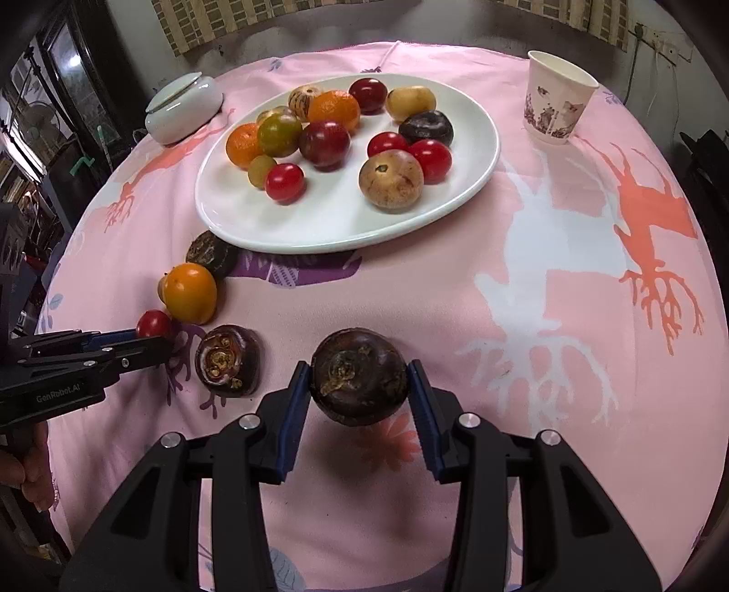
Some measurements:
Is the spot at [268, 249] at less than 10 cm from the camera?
no
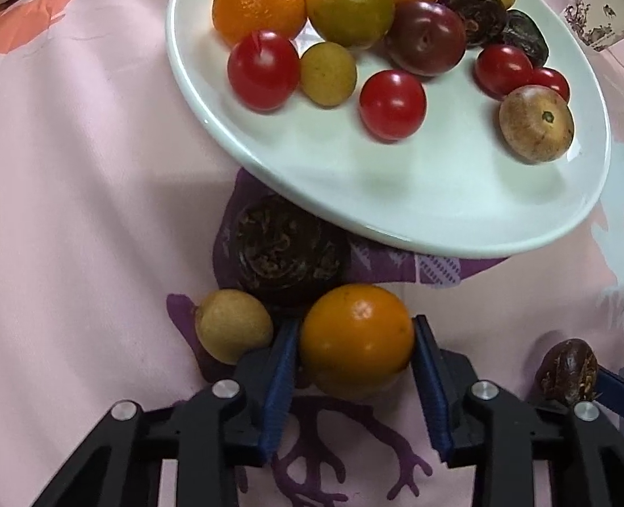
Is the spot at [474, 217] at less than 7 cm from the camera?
no
